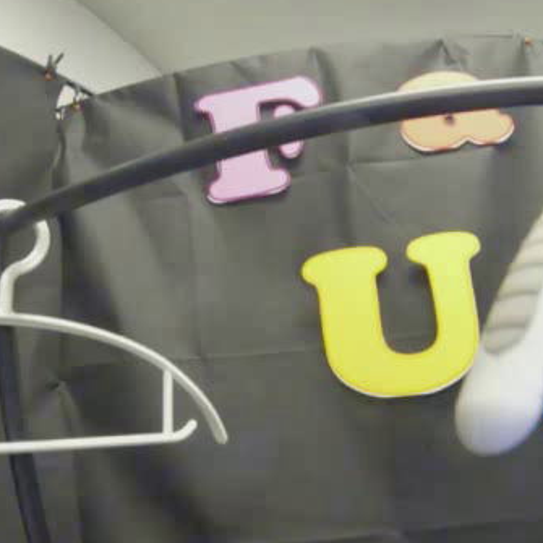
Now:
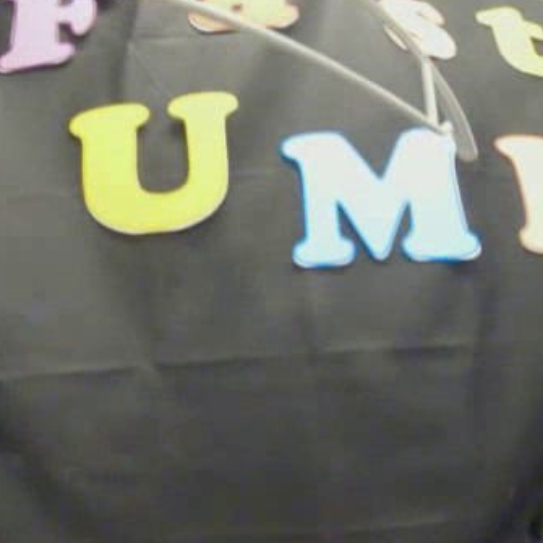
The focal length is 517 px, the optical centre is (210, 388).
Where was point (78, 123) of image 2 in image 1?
[311, 269]
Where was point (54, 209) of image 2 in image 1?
[295, 368]
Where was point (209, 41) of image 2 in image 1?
[431, 163]
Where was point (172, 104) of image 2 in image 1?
[410, 247]
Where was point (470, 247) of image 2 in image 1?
out of view
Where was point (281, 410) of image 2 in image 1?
out of view
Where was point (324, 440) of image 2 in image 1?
out of view
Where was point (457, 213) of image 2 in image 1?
out of view
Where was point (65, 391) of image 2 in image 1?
out of view
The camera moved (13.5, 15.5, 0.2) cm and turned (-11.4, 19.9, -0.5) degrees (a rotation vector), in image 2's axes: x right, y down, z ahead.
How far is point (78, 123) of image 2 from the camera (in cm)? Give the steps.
Same point in image 1: (311, 269)
Lens distortion: too large to triangulate
Depth by eye ≈ 85.4 cm
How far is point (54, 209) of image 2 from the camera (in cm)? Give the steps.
Same point in image 1: (295, 368)
Lens distortion: too large to triangulate
Depth by eye ≈ 88.0 cm
